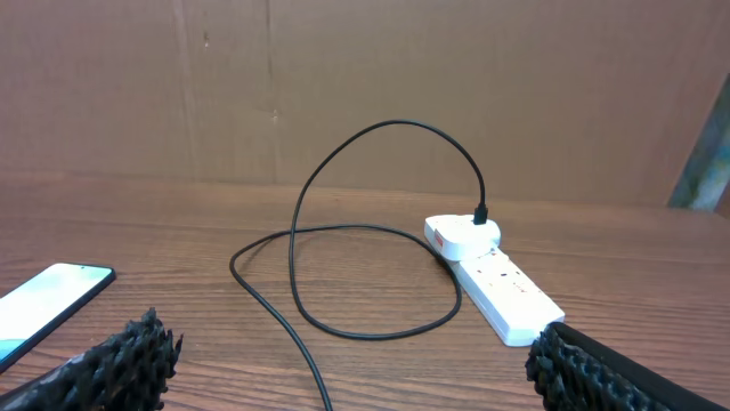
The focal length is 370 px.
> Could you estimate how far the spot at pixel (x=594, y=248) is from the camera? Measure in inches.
Approximately 19.2 inches.
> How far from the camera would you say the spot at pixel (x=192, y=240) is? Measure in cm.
Approximately 47.1 centimeters.
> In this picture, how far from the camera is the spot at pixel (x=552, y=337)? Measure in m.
Approximately 0.090 meters.
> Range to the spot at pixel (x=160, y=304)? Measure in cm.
Approximately 36.3 centimeters.
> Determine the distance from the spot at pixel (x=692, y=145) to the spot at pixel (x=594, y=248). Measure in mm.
Approximately 271 millimeters.
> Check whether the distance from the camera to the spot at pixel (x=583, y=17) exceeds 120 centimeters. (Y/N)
N.
